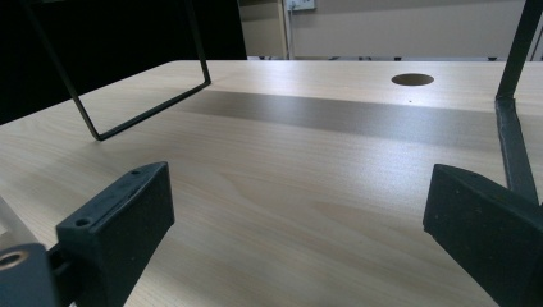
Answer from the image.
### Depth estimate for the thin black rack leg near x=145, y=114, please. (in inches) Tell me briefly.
Looks like 19.6 inches.

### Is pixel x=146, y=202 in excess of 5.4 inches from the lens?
no

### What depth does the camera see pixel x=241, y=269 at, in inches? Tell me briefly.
The depth is 8.3 inches.

